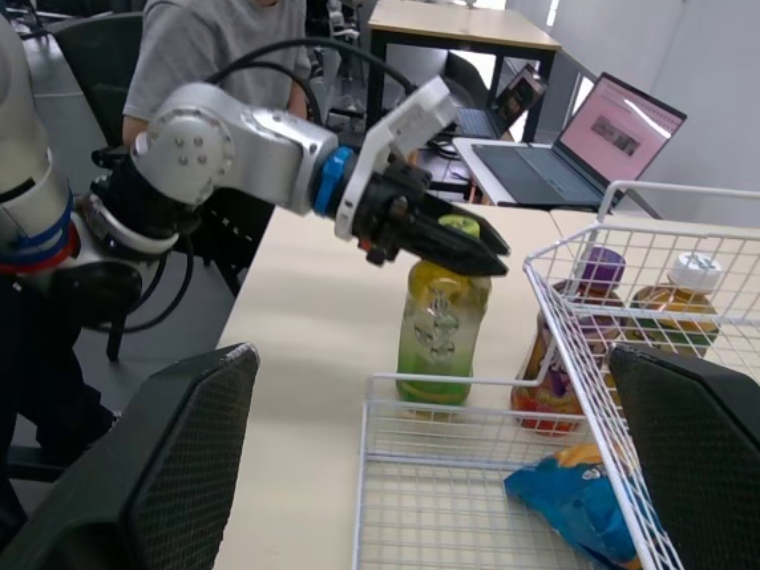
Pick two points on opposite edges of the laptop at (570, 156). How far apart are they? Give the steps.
Physical size ~ 39.3 cm
Endpoints: (509, 191), (664, 103)
Apparent size = sqrt((664 - 509)**2 + (191 - 103)**2) = 178 px
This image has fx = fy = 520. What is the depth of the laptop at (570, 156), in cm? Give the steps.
Depth = focal length * physical size / apparent size = 520 * 39.3 / 178 = 114.8 cm
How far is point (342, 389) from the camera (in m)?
0.454
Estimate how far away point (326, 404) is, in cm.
43.9
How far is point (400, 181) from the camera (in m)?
0.353
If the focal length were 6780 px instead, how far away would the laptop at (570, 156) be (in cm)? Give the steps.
Depth = focal length * physical size / apparent size = 6780 * 39.3 / 178 = 1496.9 cm
